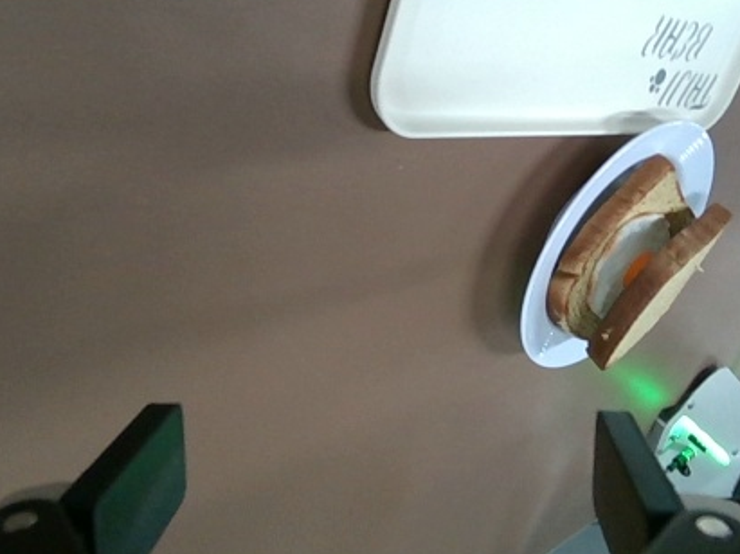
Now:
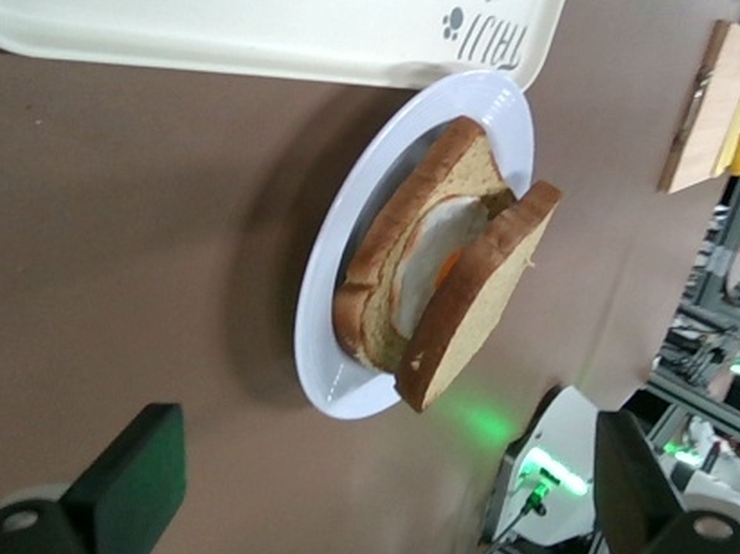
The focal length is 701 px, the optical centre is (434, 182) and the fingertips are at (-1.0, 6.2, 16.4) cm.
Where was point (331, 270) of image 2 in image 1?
[552, 262]
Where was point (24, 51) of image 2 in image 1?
[404, 134]
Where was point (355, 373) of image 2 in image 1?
[556, 334]
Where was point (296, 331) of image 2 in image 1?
[524, 302]
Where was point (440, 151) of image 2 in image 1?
[637, 181]
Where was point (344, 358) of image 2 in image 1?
[550, 323]
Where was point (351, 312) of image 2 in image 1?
[561, 292]
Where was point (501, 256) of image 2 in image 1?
[678, 266]
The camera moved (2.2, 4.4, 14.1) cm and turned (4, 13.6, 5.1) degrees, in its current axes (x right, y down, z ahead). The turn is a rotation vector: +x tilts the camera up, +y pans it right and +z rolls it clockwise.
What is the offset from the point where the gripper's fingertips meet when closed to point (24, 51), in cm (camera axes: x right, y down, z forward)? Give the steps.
In image 1: (404, 134)
Lens distortion: small
Corrected for the turn = (404, 134) rotated by (-4, -13.6, -5.1) degrees = (231, 193)
Disparity in x = 231 - 24 = 207 px
Pixels from centre = 231 - 434 = -203 px
Depth = (focal length * move right - pixels from centre * move ahead) / disparity = (701 * 2.2 - (-203) * 14.1) / 207 = (1542.2 - (-2862.3)) / 207 = 4404.5 / 207 = 21.3 cm
Right of the camera = (x - centre x) * depth / focal length = (24 - 434) * 21.3 / 701 = -12.5 cm
Down from the camera = (y - centre y) * depth / focal length = (51 - 182) * 21.3 / 701 = -4.0 cm
From the fingertips = (right, down, depth) - fingertips = (-12.5, -4.0, 21.3) - (-1.0, 6.2, 16.4) = (-11.5, -10.2, 4.9) cm
If I closed now, would that point be between the fingertips? no
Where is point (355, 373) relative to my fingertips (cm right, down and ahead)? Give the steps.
In image 1: (556, 334)
Lens distortion: small
Corrected for the turn = (556, 334) rotated by (-4, -13.6, -5.1) degrees = (404, 379)
Disparity in x = 404 - 355 = 49 px
Pixels from centre = 404 - 434 = -30 px
Depth = (focal length * move right - pixels from centre * move ahead) / disparity = (701 * 2.2 - (-30) * 14.1) / 49 = (1542.2 - (-423)) / 49 = 1965.2 / 49 = 40.1 cm
Right of the camera = (x - centre x) * depth / focal length = (355 - 434) * 40.1 / 701 = -4.5 cm
Down from the camera = (y - centre y) * depth / focal length = (373 - 182) * 40.1 / 701 = 10.9 cm
From the fingertips = (right, down, depth) - fingertips = (-4.5, 10.9, 40.1) - (-1.0, 6.2, 16.4) = (-3.5, 4.7, 23.7) cm
If I closed now, would that point be between the fingertips? no
